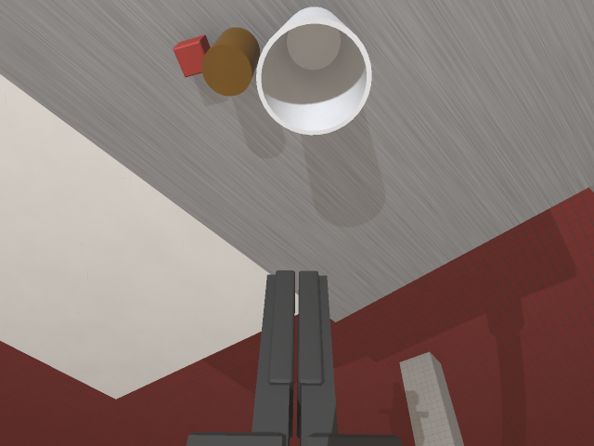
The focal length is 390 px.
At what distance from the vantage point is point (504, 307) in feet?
5.11

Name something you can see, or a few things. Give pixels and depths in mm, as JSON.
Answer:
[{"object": "cylinder", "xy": [231, 61], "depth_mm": 273}, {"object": "cup", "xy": [314, 73], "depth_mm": 317}, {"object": "block", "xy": [191, 55], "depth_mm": 300}]

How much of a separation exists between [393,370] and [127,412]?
1.52m

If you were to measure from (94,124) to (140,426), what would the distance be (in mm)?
2464

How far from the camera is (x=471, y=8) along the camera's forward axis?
0.29 metres

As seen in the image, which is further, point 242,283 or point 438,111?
point 242,283

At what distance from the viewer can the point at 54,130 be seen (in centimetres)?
36.9

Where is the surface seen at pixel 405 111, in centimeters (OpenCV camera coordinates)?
(9.6, -9.9, 34.6)

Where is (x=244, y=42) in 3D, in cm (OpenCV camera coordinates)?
(-3.9, -13.3, 28.5)

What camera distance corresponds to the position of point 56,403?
218.2cm

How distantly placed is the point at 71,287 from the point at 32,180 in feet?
0.54

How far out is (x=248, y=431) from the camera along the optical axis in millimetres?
2316

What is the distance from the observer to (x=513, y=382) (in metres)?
1.89

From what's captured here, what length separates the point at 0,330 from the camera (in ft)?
1.87

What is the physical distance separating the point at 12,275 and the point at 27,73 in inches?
11.21

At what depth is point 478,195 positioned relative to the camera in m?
0.40

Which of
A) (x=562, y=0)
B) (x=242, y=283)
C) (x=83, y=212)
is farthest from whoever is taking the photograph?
(x=242, y=283)

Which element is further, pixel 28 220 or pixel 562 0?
pixel 28 220
